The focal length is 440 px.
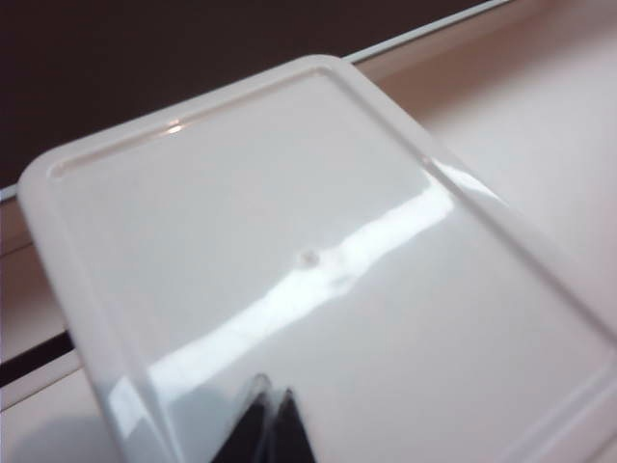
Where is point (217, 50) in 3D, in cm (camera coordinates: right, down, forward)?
(-7.0, -12.9, 31.1)

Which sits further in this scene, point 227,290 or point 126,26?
point 126,26

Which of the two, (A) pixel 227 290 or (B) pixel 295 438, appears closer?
(B) pixel 295 438

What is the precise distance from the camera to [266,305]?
0.368 ft

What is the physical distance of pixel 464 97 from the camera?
402mm

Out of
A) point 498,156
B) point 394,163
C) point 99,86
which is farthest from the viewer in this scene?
point 498,156

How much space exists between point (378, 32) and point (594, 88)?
212mm

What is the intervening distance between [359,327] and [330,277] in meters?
0.016

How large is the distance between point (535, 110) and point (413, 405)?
1.226 ft

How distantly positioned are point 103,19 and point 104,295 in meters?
0.205

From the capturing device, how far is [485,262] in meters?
0.121

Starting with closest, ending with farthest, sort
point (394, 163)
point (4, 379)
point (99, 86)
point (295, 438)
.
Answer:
point (295, 438) < point (394, 163) < point (4, 379) < point (99, 86)

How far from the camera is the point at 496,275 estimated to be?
11.9cm

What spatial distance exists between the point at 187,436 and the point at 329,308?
43mm

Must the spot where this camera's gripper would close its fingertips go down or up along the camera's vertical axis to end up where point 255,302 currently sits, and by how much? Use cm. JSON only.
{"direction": "up", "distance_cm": 2.0}

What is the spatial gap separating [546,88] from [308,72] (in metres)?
0.340

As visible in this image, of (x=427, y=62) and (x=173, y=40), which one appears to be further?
(x=427, y=62)

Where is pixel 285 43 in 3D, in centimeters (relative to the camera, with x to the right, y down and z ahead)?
(-2.4, -14.7, 34.2)

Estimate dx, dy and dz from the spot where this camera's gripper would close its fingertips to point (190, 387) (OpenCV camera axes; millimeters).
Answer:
(-19, -3, 5)

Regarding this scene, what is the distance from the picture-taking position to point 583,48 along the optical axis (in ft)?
1.476

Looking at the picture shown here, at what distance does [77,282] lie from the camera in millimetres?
114

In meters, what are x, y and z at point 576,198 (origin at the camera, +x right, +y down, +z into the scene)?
(0.201, -0.027, 0.340)

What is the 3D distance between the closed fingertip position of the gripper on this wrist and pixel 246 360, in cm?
1.4

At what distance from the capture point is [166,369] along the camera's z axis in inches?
4.00

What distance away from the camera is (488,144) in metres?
0.370

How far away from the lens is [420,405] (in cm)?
10.1

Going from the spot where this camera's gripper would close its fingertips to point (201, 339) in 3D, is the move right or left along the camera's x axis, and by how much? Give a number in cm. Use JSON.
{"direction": "left", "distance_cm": 1.9}
